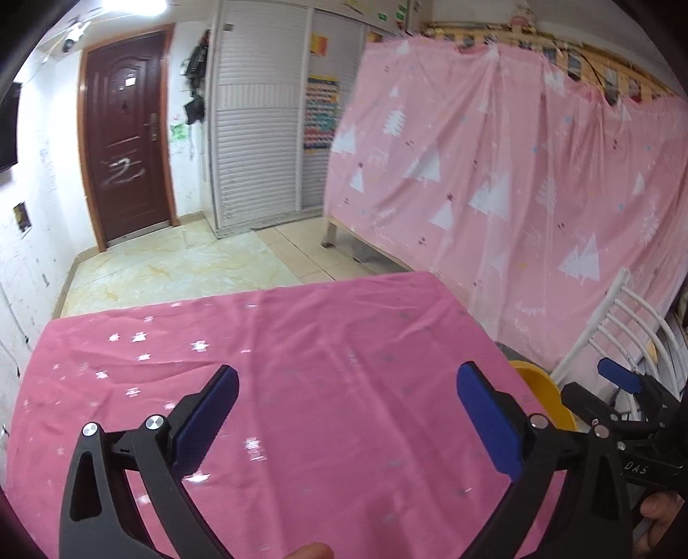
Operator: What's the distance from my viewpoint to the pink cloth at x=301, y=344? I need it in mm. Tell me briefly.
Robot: Estimated at 242 mm.
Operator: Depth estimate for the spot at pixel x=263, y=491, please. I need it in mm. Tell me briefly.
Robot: 131 mm from the camera.
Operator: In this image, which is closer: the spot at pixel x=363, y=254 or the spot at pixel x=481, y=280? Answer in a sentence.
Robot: It's the spot at pixel x=481, y=280.
